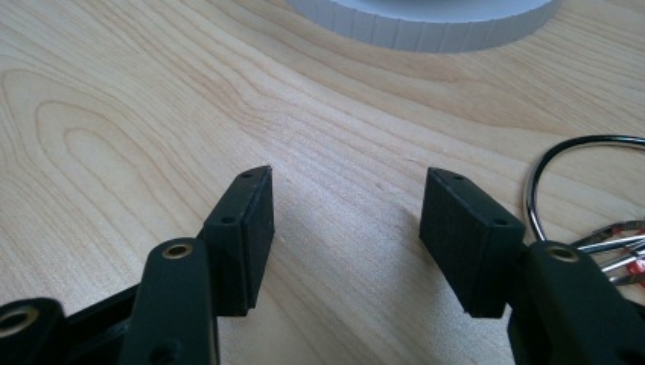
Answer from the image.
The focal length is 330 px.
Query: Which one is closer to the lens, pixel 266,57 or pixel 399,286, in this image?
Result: pixel 399,286
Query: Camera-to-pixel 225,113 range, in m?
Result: 0.133 m
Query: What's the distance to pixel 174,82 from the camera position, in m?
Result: 0.142 m
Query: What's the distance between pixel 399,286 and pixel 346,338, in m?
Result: 0.022 m
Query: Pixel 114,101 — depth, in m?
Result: 0.136 m
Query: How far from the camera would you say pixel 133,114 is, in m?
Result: 0.133 m
